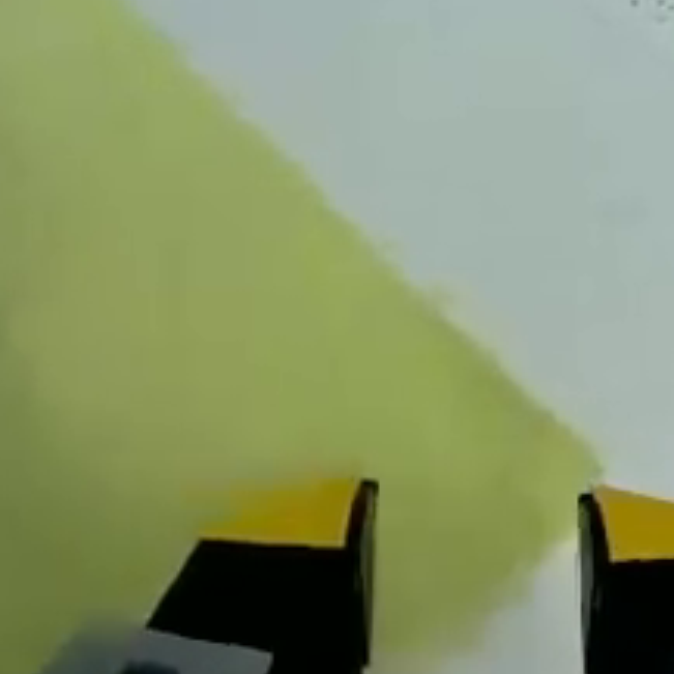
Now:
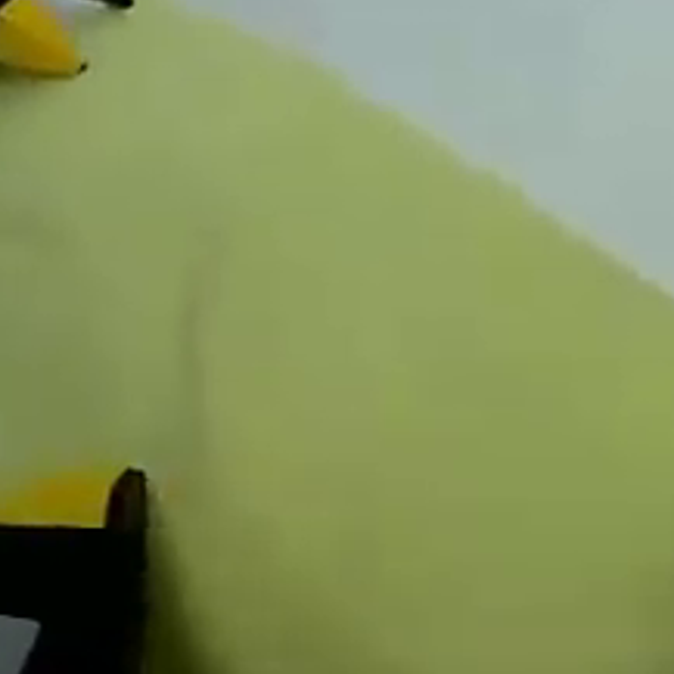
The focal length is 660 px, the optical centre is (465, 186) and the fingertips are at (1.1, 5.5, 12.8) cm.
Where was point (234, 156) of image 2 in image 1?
[66, 105]
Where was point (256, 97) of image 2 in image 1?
[95, 43]
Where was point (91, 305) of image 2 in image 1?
out of view
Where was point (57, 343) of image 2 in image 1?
out of view
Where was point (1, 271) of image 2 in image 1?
out of view
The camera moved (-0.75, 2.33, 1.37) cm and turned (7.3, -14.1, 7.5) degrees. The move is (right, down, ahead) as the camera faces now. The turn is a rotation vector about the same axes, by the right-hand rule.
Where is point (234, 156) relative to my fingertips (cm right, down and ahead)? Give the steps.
In image 1: (66, 105)
Lens distortion: large, but it has little effect on this depth
Corrected for the turn = (66, 105) rotated by (-7.3, 14.1, -7.5) degrees = (262, 231)
Parallax in y = 231 - 156 = 75 px
Pixels from centre = 231 - 186 = 45 px
Depth = (focal length * move down - pixels from centre * move ahead) / parallax = (660 * 2.33 - 45 * 1.37) / 75 = (1537.8 - 61.65) / 75 = 1476.15 / 75 = 19.7 cm
Right of the camera ~ -7.2 cm
Down from the camera ~ -0.9 cm
From the fingertips = (right, down, depth) - fingertips = (-7.2, -0.9, 19.7) - (1.1, 5.5, 12.8) = (-8.3, -6.4, 6.9) cm
Between the fingers? no
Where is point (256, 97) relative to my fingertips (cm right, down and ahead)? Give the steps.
In image 1: (95, 43)
Lens distortion: too large to triangulate
Depth by eye ~ 22.6 cm
Right of the camera ~ -7.5 cm
Down from the camera ~ -3.2 cm
From the fingertips = (right, down, depth) - fingertips = (-7.5, -3.2, 22.6) - (1.1, 5.5, 12.8) = (-8.6, -8.7, 9.8) cm
Between the fingers? no
